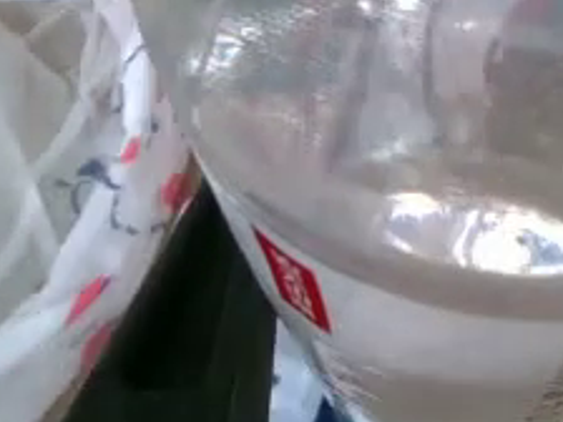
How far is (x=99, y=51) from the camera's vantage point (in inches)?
17.69

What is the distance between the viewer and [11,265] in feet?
1.322

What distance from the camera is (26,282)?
1.300 feet

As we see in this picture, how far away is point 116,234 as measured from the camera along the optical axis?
1.053 feet

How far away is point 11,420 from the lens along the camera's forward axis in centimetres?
32.8

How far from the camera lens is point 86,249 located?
0.313 meters
